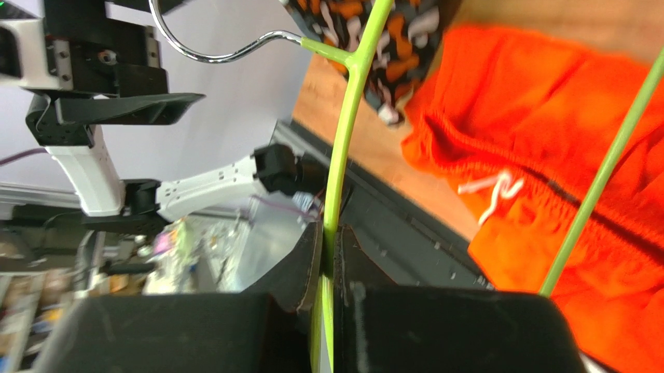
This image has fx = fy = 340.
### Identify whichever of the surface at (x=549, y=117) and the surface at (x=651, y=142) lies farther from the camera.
The farther one is the surface at (x=549, y=117).

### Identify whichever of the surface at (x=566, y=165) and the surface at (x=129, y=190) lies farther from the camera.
The farther one is the surface at (x=129, y=190).

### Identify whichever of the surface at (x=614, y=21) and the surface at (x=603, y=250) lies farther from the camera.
The farther one is the surface at (x=614, y=21).

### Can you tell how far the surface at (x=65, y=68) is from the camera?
It's 302 millimeters away.

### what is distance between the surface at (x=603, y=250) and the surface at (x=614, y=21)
Close to 231 millimeters.

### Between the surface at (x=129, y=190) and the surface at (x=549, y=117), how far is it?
I get 656 millimeters.

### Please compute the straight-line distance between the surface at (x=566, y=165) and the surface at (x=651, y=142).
About 60 millimeters, straight-line.

